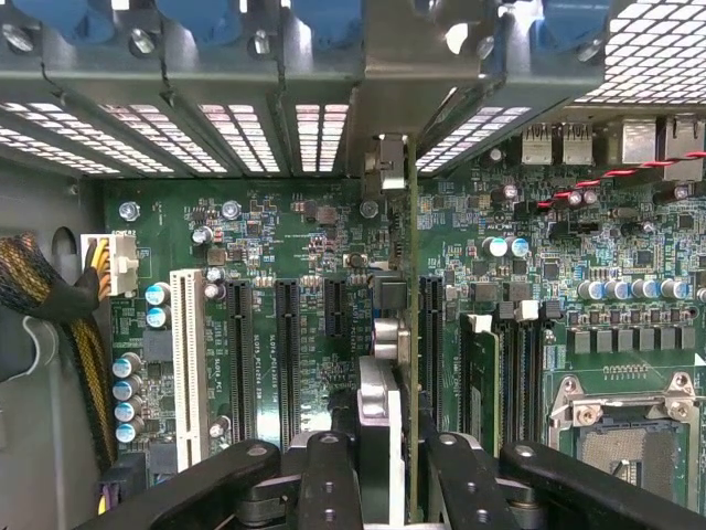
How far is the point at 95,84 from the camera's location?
7.8 cm

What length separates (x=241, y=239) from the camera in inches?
7.25

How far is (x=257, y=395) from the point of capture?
0.615 ft

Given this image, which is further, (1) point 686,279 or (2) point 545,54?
(1) point 686,279

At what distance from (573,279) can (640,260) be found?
0.111ft

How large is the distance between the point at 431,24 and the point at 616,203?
0.16 meters

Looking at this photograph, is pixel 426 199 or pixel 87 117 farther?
pixel 426 199

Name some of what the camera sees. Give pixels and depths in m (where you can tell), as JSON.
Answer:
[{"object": "gpu", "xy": [412, 276]}, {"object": "motherboard", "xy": [276, 232], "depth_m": 0.186}, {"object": "CPU socket", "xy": [629, 431], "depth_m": 0.201}, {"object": "case", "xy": [221, 133], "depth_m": 0.113}]

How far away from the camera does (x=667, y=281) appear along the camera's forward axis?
0.658ft

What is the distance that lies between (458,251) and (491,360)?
2.00 inches

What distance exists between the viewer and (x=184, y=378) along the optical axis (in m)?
0.17

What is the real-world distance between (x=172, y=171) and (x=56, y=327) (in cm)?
7.0

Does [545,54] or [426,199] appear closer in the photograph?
[545,54]

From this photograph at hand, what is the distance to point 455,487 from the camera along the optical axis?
3.30 inches

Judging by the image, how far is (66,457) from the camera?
161 millimetres

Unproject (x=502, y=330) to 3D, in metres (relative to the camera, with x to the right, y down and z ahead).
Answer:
(0.064, 0.026, 0.184)

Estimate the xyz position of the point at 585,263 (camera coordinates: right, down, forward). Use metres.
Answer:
(0.107, -0.003, 0.198)

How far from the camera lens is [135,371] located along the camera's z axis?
18.1 cm
